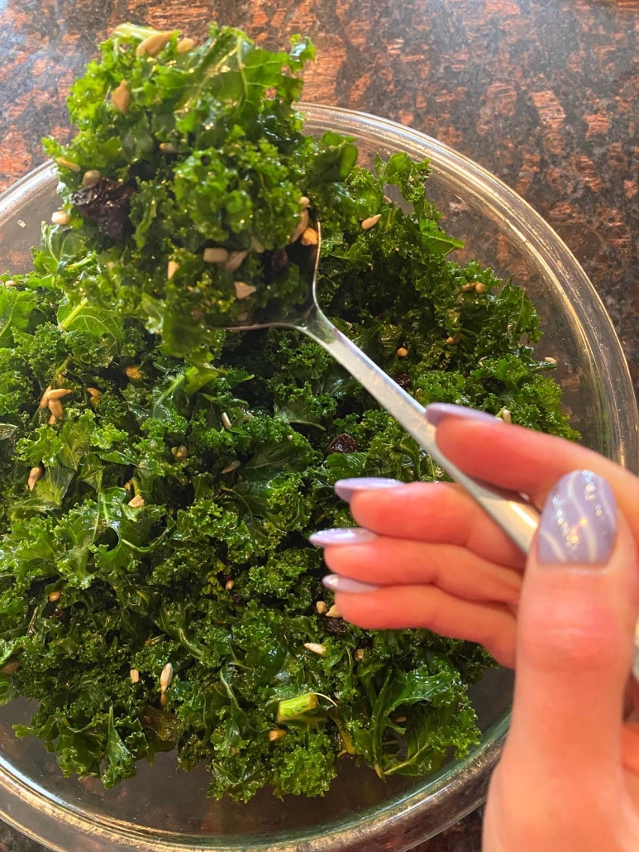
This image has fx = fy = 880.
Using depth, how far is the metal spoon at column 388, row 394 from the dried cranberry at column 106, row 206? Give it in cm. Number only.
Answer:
8.9
